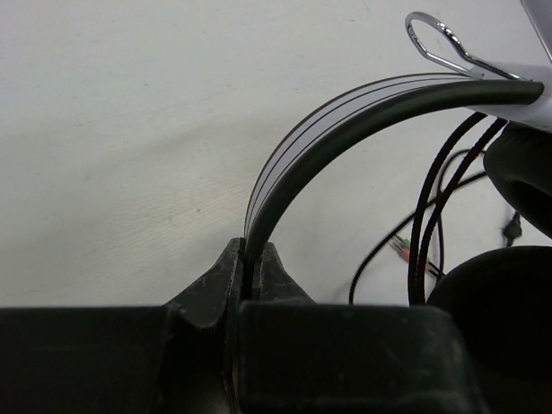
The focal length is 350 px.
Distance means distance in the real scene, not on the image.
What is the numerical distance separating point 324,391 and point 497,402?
0.548ft

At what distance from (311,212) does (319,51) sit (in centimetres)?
16.9

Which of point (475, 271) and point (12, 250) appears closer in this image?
point (475, 271)

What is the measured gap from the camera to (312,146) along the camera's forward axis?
0.11m

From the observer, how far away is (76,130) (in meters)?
0.27

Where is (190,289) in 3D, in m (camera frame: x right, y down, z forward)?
(-0.023, 0.022, 0.093)

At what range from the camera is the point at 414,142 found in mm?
386

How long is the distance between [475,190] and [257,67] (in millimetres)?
279

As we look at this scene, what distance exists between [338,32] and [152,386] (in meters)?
0.41

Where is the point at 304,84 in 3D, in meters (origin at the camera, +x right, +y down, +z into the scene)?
(0.028, -0.121, 0.350)

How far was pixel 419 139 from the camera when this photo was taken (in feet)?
1.28

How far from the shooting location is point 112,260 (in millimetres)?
262

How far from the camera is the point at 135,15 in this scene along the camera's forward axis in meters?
0.30

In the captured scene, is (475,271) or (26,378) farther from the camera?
(475,271)

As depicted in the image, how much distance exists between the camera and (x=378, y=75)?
1.266 ft

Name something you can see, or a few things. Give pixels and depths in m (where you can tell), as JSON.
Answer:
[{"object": "cord", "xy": [424, 242]}, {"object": "table", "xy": [121, 126], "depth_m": 0.282}, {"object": "headband", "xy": [346, 126], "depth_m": 0.105}]

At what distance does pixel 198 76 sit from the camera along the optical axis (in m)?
0.31

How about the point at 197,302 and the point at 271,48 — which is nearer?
the point at 197,302
